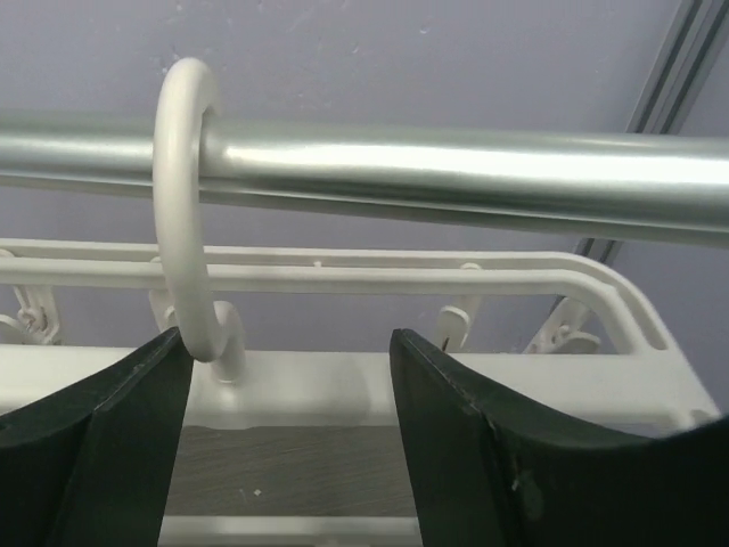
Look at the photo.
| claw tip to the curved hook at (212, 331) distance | 3.0 centimetres. |
